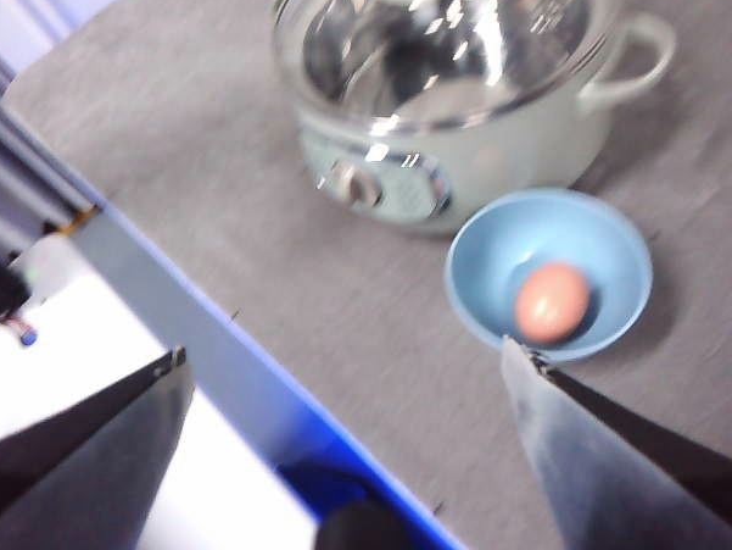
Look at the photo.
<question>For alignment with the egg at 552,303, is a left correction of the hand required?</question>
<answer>No.</answer>
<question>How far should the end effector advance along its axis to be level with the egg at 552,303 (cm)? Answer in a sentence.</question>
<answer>The remaining forward travel before the fingers are even with the egg at 552,303 is 20.1 cm.</answer>
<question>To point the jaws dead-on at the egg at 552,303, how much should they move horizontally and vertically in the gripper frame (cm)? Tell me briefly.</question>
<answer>Shift 12.9 cm to the right and 8.3 cm down.</answer>
